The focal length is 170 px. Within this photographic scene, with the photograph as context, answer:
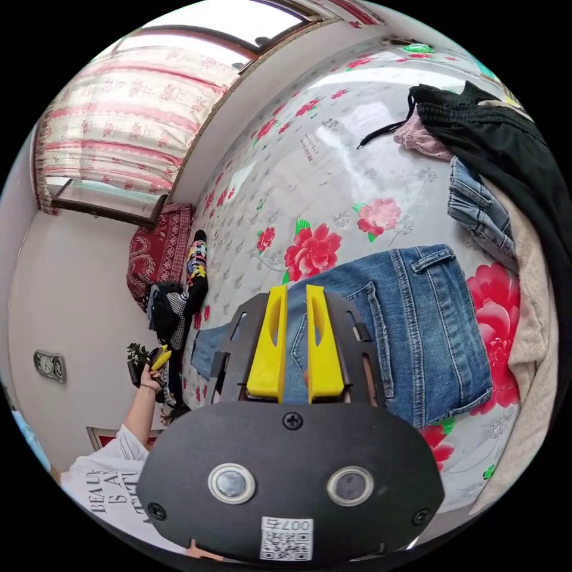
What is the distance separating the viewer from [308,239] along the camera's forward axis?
38.7 centimetres

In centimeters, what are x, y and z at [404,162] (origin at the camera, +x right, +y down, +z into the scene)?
(23.8, -26.8, 23.1)

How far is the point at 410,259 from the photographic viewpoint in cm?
20.2

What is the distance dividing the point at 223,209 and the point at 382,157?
0.922 meters

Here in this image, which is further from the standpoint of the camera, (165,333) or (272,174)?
(165,333)

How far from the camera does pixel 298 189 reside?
44.8 cm

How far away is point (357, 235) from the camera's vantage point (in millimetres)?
299

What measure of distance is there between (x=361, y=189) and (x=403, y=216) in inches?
4.68

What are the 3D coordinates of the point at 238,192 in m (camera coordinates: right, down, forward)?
(-0.272, -0.545, 0.791)

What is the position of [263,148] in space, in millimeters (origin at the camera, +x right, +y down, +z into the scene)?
(-139, -801, 716)

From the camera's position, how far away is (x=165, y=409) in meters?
1.335

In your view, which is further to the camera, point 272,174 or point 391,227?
point 272,174

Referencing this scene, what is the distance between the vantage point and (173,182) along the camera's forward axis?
137.8 cm

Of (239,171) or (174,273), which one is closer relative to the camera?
(239,171)

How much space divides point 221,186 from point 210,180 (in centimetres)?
57.9

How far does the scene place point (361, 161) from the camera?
0.307 meters

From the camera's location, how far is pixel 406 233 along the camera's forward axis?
0.759 ft

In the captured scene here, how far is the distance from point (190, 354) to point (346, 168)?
121.1cm

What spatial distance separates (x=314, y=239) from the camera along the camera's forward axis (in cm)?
37.4

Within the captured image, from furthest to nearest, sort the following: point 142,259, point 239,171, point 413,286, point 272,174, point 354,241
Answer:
point 142,259 → point 239,171 → point 272,174 → point 354,241 → point 413,286

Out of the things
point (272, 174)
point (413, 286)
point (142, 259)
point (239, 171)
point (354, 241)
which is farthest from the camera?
point (142, 259)

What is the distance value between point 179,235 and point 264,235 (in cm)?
165.1

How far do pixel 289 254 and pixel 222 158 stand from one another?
1609mm
